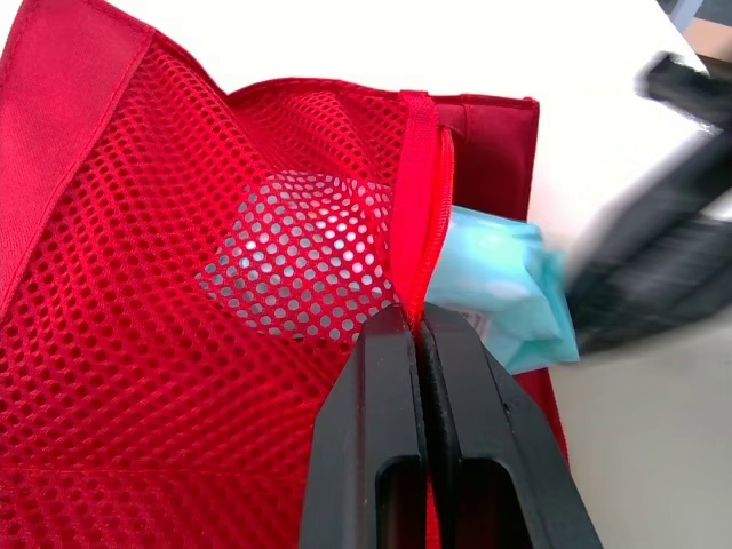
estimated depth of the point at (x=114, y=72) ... 14 cm.
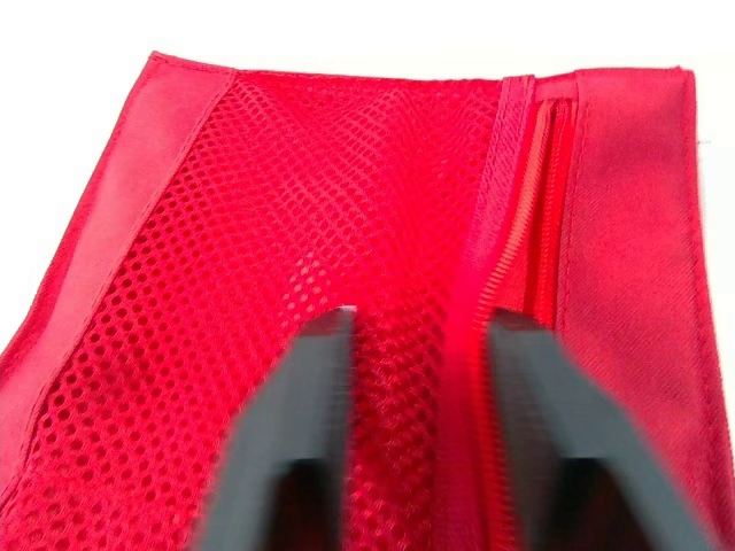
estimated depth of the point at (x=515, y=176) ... 11 cm.
